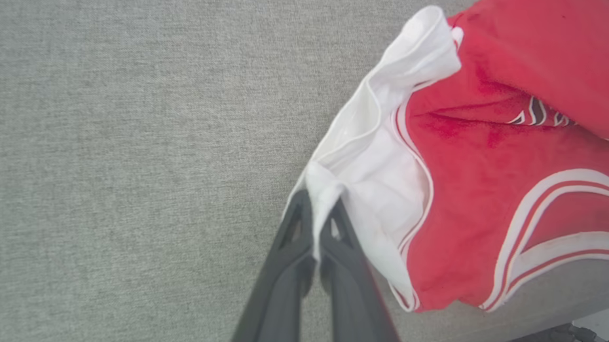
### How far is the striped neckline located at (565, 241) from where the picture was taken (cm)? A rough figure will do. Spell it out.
twenty-one centimetres

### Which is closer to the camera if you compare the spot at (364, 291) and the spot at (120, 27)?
the spot at (364, 291)

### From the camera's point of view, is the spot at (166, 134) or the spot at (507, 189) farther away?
the spot at (507, 189)

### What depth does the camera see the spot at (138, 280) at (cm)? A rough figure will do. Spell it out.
seventeen centimetres

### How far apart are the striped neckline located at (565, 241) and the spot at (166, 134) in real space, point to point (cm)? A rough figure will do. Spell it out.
twenty-seven centimetres

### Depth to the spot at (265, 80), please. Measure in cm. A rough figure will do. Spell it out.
nineteen centimetres

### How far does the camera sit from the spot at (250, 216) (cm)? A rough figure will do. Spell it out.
eighteen centimetres

